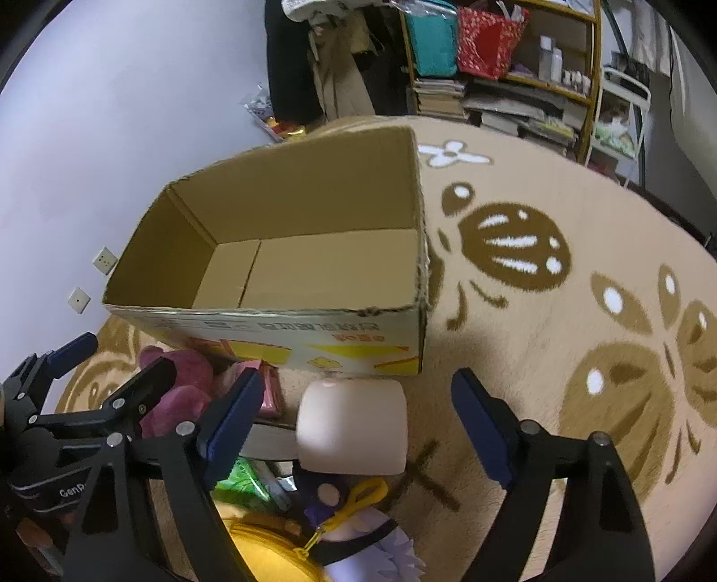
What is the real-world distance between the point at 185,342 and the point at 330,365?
0.395 feet

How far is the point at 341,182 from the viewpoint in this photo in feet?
0.708

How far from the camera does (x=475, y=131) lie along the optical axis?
37.2 centimetres

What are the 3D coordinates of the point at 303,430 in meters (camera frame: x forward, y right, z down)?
(0.115, -0.025, 0.062)

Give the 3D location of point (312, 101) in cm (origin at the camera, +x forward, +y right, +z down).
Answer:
(85.9, -17.4, -75.3)

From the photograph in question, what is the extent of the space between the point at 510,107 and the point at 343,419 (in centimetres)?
109.8

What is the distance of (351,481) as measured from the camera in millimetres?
137

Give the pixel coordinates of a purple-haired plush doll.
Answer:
(358, 537)

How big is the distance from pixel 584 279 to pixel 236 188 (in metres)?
0.340

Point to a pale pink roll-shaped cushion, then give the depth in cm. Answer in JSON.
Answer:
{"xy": [354, 430], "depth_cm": 11.4}

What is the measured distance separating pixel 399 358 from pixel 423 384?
0.166ft

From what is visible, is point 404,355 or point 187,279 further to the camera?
point 187,279

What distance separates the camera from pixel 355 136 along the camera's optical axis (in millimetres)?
176

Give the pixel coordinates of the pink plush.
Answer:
[178, 384]

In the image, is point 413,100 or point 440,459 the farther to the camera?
point 413,100

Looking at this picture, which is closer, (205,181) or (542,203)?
(205,181)

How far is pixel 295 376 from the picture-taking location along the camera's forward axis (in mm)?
212

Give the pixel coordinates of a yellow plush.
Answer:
(265,556)

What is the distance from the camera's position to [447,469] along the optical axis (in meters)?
0.153

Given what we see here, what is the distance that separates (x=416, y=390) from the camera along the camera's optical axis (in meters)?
0.187

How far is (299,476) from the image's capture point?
0.140 m

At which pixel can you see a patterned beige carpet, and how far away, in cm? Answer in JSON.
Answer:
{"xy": [561, 314], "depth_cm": 18.6}
